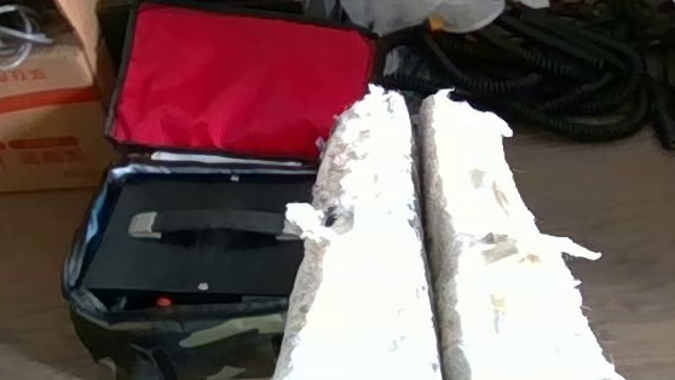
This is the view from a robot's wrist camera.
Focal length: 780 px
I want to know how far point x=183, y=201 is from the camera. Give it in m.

Roughly 0.851 meters from the viewpoint.

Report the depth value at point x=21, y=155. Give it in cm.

It's about 104.0 centimeters away.

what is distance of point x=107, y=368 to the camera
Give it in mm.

The camera is 886 millimeters from point x=107, y=368.

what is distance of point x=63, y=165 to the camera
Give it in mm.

The depth is 1057 millimeters.

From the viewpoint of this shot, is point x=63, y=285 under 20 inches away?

No.

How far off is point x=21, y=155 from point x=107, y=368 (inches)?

~13.1 inches

